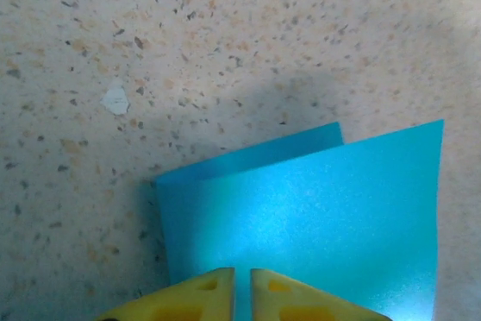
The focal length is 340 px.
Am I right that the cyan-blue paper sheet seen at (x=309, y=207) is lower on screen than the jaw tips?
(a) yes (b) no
b

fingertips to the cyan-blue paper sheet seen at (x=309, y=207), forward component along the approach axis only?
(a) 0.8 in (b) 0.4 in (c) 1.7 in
a

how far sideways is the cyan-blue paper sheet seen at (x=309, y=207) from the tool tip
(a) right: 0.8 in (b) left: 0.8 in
a

